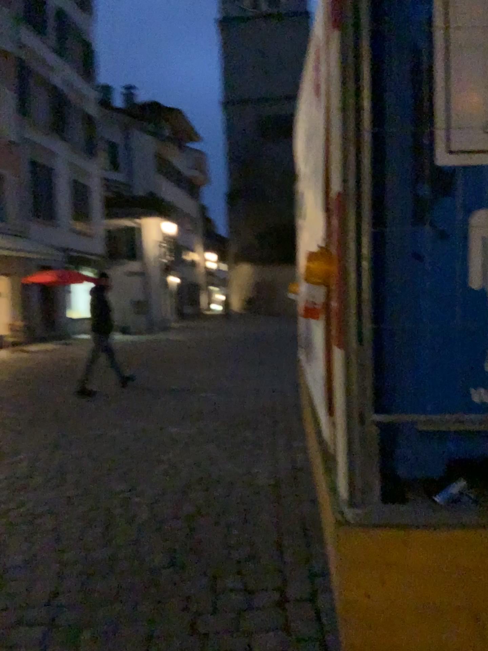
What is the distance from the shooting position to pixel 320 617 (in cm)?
203

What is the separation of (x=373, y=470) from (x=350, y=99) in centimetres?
118

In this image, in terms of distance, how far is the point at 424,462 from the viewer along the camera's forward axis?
180 cm

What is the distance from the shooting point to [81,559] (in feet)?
8.72

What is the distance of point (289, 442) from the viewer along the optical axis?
13.8 ft

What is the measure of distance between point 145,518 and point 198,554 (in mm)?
563

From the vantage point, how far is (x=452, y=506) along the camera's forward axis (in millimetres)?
1740

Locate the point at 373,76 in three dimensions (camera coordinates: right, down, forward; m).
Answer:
(0.43, -0.79, 1.77)

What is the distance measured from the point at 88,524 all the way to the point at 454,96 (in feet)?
9.03

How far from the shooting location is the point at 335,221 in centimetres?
173

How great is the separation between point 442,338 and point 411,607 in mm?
838

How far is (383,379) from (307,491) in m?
1.62

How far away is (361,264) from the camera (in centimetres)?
174

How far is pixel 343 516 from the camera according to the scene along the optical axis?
5.69ft

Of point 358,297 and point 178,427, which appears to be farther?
point 178,427

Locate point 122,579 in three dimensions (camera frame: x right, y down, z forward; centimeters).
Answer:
(-55, 118, 245)

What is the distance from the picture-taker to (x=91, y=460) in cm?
418

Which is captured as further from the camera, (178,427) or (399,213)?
(178,427)

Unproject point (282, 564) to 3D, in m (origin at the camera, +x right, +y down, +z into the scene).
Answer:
(0.18, 1.10, 2.43)

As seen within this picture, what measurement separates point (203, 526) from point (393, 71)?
2.32 metres
